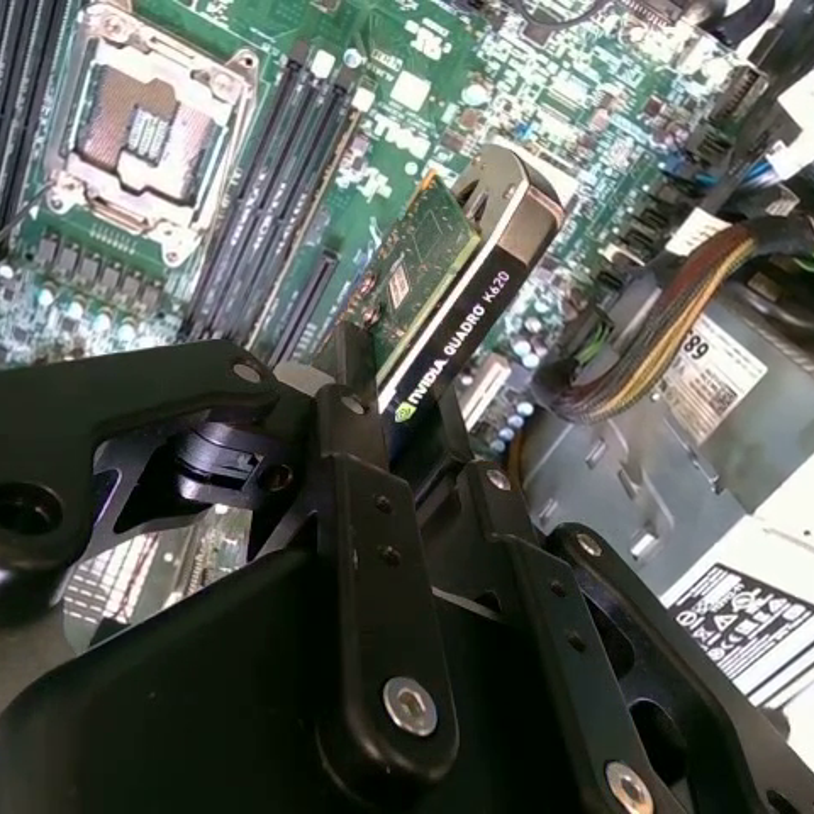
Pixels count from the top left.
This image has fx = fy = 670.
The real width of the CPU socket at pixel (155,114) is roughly 7.8 centimetres.
